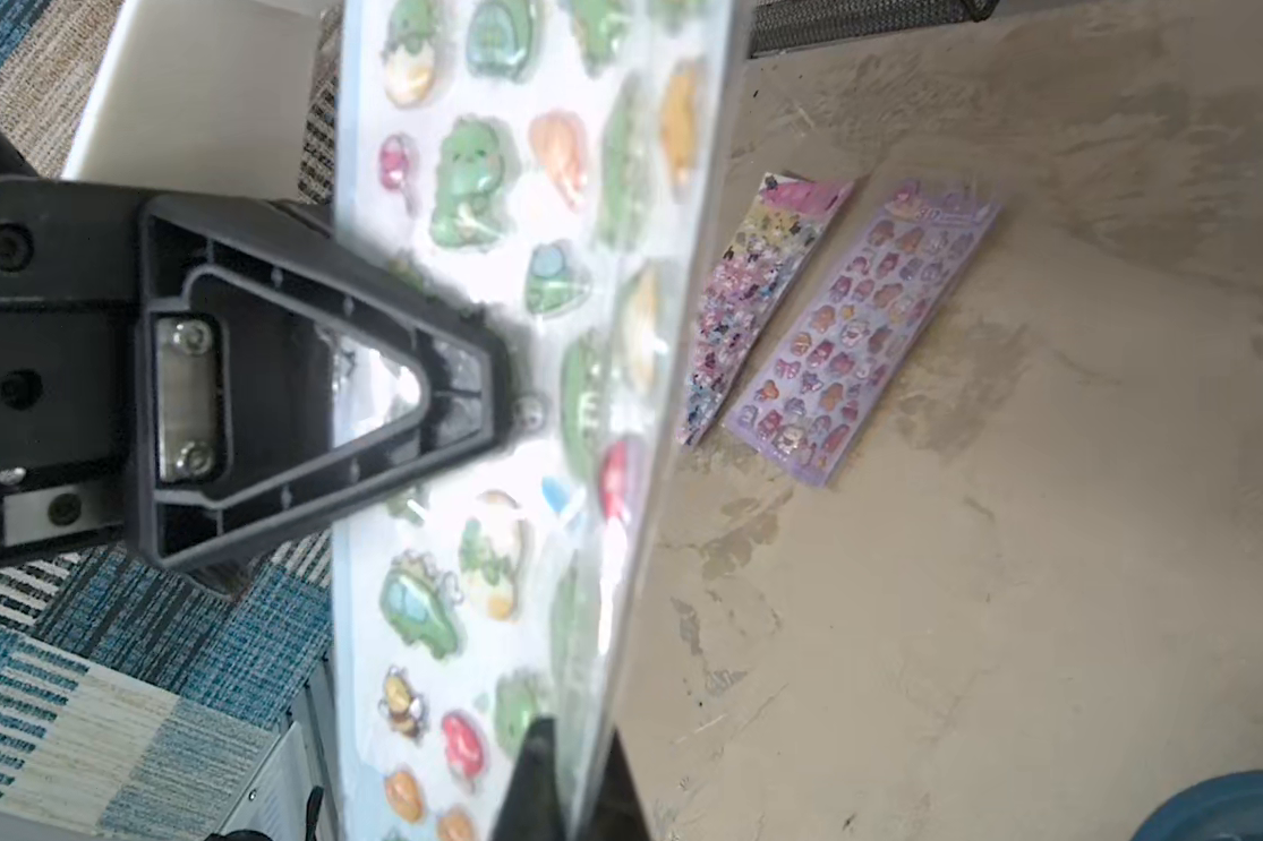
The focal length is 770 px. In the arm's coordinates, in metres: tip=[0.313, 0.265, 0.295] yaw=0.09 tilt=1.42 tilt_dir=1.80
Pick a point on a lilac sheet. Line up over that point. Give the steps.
Lilac sheet: pixel (870, 329)
Where the gripper would land: below the image
Offset right in the image ≈ -0.007 m
Offset up in the image ≈ 0.331 m
Image right, in the arm's axes = (cos(yaw), sin(yaw)) = (cos(0.09), sin(0.09)) = (0.996, 0.090)
Image up, in the arm's axes = (-sin(yaw), cos(yaw)) = (-0.090, 0.996)
Move = offset right * image right + offset up * image up = -0.007 * (0.996, 0.090) + 0.331 * (-0.090, 0.996) = (-0.037, 0.329) m
New position = tip + move = (0.313, 0.265) + (-0.037, 0.329) = (0.276, 0.594) m
Length of the move = sqrt((-0.037)^2 + 0.329^2) = 0.331 m
Lined up already (within 0.02 m)? 0.331 >= 0.02, so no
